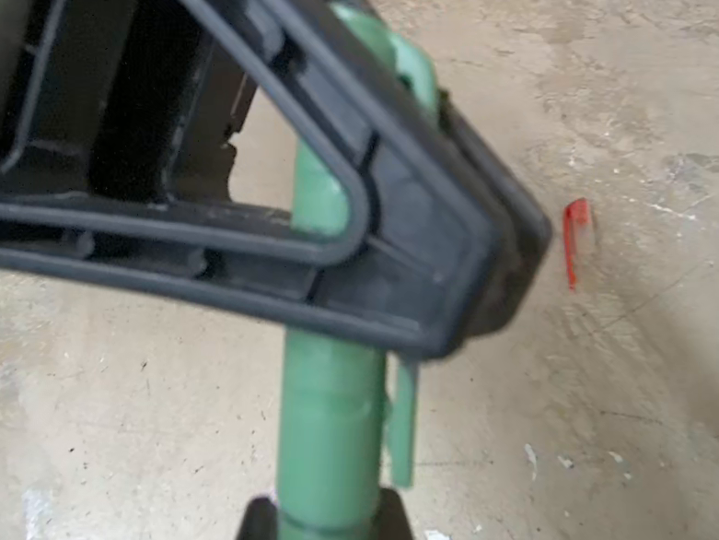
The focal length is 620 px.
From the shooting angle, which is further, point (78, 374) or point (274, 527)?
point (78, 374)

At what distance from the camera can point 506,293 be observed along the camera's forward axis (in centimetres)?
7.5

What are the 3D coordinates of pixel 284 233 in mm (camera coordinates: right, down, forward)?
(-9, -4, 69)

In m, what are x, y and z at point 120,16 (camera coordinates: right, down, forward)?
(-0.033, -0.033, 0.080)

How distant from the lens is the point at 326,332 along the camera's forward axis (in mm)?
67

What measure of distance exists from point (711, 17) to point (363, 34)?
0.44m

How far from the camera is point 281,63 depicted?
0.213 feet

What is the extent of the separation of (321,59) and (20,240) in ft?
0.15

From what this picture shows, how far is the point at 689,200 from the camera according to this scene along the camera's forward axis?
0.34 metres

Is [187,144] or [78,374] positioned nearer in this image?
[187,144]

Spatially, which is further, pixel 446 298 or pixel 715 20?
pixel 715 20

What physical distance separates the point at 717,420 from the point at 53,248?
0.897ft

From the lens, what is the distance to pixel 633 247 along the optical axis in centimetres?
32.1

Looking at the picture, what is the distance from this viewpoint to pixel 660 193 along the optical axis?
0.34 m

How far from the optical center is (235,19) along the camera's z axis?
65 mm

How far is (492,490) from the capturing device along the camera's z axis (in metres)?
0.26

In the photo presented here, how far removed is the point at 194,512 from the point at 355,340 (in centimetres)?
22.1

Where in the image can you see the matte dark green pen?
[330, 428]
